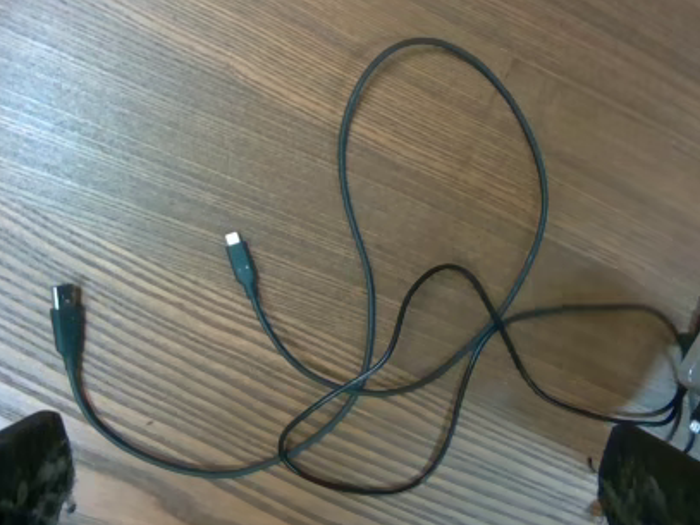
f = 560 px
[request] From the camera, how far is the spot at pixel 59,262? Round it.
[reply] I'd say 13in.
[request] From the camera, how far is the spot at pixel 83,241? Round it.
[reply] I'd say 13in.
[request] From the camera, how far is the spot at pixel 26,362? Round it.
[reply] I'd say 12in.
[request] From the camera, how far is the spot at pixel 657,381? Round it.
[reply] I'd say 16in.
[request] From the camera, how far is the spot at pixel 699,111? Round it.
[reply] I'd say 16in.
[request] From the camera, how far is the spot at pixel 157,245? Round it.
[reply] I'd say 13in.
[request] How far would I have to move to get from the spot at pixel 539,171 to the spot at pixel 26,362 in a straight line? Round it.
[reply] It's about 13in.
